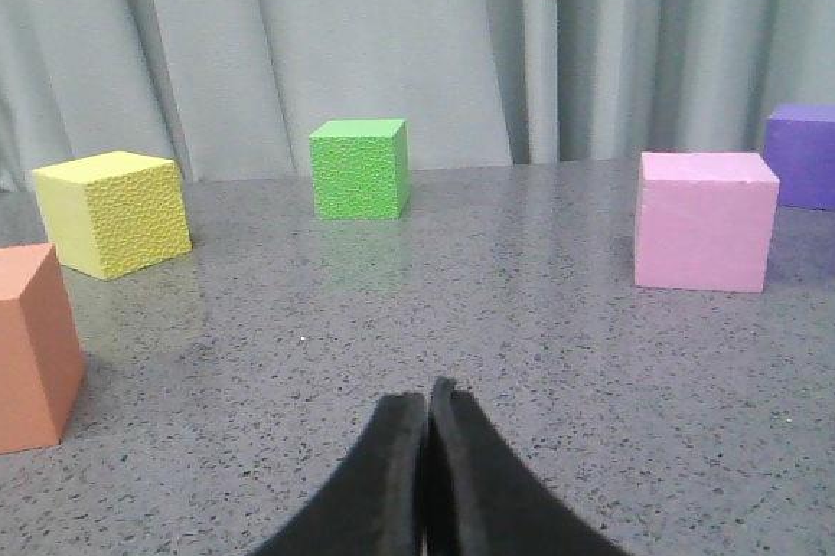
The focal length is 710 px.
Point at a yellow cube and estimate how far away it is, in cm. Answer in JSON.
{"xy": [111, 206], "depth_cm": 41.5}
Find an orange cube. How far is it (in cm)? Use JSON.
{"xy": [22, 350], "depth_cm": 25.7}
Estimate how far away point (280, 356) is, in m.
0.329
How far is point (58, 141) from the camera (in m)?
0.618
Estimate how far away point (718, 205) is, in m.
0.354
